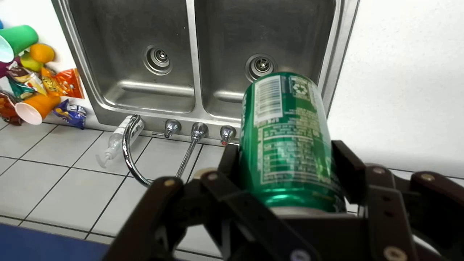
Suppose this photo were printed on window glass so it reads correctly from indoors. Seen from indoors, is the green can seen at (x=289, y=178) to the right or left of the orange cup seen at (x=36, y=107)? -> Right.
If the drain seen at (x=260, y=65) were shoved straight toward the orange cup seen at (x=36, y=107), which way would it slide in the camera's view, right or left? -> Left.
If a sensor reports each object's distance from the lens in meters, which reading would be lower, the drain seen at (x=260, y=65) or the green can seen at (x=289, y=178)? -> The green can.
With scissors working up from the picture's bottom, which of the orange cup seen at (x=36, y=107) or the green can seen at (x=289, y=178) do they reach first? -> The green can.
